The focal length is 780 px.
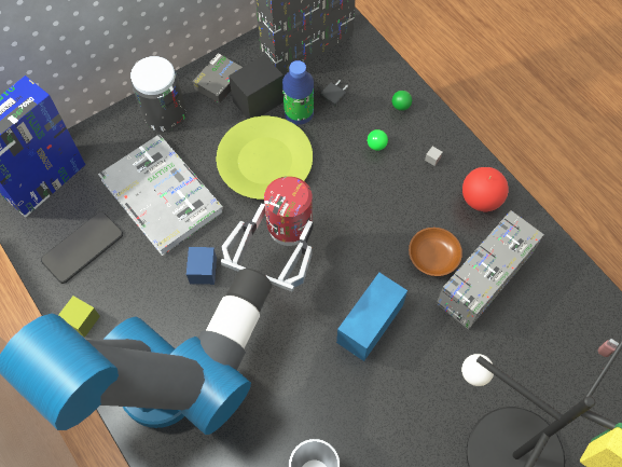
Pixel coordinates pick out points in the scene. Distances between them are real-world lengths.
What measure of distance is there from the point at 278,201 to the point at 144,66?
411 mm

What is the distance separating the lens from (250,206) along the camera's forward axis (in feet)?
4.773

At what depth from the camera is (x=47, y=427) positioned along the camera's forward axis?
6.243 ft

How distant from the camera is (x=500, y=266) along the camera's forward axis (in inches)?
51.71

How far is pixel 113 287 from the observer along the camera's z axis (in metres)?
1.387

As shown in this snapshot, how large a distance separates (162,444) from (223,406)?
233 millimetres

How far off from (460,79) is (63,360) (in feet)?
6.120

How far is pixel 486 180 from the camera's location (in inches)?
54.73

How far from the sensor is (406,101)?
1515 millimetres

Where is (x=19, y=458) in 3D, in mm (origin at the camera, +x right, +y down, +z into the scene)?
(-539, 417, 1453)

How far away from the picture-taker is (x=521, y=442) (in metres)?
1.255

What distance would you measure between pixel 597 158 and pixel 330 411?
4.786 ft

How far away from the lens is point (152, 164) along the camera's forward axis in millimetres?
1466

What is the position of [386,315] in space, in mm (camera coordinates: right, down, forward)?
(125, 135, 1284)

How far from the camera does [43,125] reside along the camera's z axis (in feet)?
4.341

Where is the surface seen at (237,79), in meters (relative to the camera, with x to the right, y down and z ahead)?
(-0.139, -0.293, 1.471)

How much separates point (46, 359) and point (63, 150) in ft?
1.947

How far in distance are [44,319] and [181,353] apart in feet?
0.739
